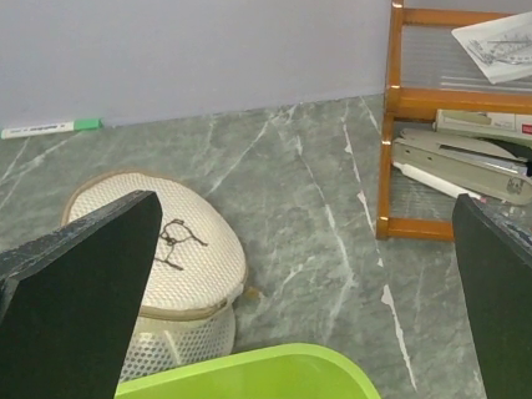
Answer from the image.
Along the gripper's pointing direction, how far is the fingertip plane from the laundry bag at (187, 324)?
1) 69 mm 2) 39 mm
Answer: 1)
What direction, left or right, puts the gripper in line with the laundry bag at (187, 324)?
1) right 2) left
Answer: 2)
